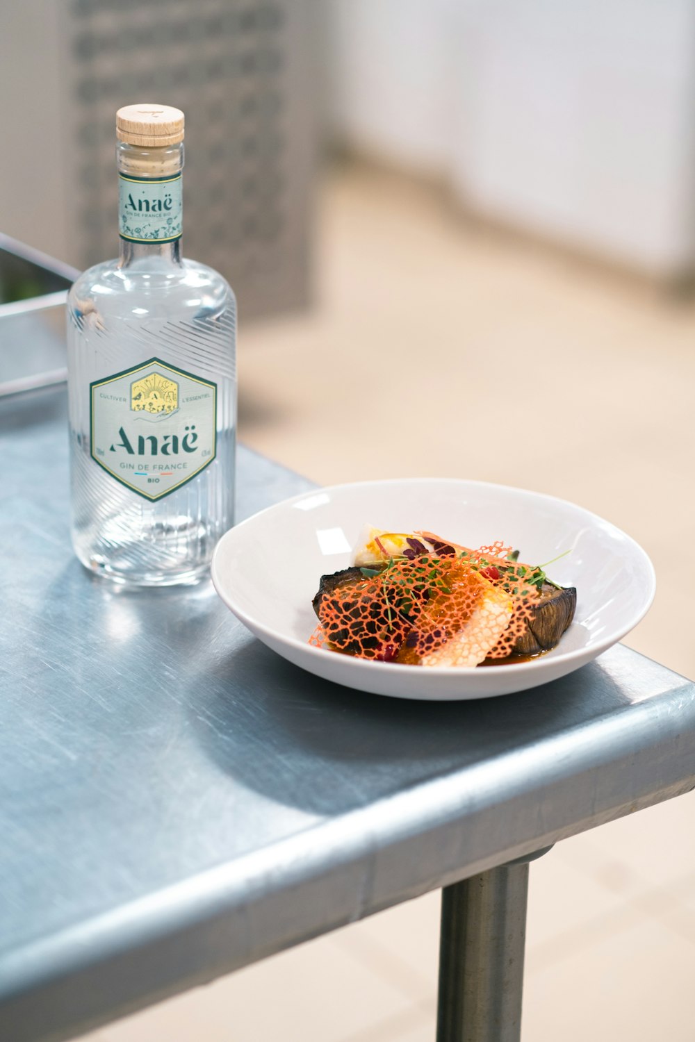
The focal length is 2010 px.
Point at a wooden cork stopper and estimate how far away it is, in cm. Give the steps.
Pixel: (149, 125)
Opposite edges: (116, 123), (183, 127)
Apparent size = sqrt((183 - 116)^2 + (127 - 123)^2) = 67 px
Real size ≈ 3.3 cm
Depth = focal length * real size / apparent size = 2010 * 3.3 / 67 = 99.0 cm
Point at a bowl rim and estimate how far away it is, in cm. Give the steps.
Pixel: (436, 668)
Opposite edges: (210, 568), (655, 590)
Apparent size = sqrt((655 - 210)^2 + (590 - 568)^2) = 446 px
Real size ≈ 21.3 cm
Depth = focal length * real size / apparent size = 2010 * 21.3 / 446 = 96.0 cm
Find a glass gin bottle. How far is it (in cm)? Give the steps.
Pixel: (151, 379)
Opposite edges: (151, 104), (151, 583)
Apparent size = 583 - 104 = 479 px
Real size ≈ 25.6 cm
Depth = focal length * real size / apparent size = 2010 * 25.6 / 479 = 107.4 cm
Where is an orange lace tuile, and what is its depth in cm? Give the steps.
Pixel: (432, 608)
Opposite edges: (310, 638), (536, 590)
Apparent size = sqrt((536 - 310)^2 + (638 - 590)^2) = 231 px
Real size ≈ 11.5 cm
Depth = focal length * real size / apparent size = 2010 * 11.5 / 231 = 100.1 cm
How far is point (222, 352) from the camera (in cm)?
108.5
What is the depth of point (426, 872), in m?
0.922
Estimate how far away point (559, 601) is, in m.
1.005
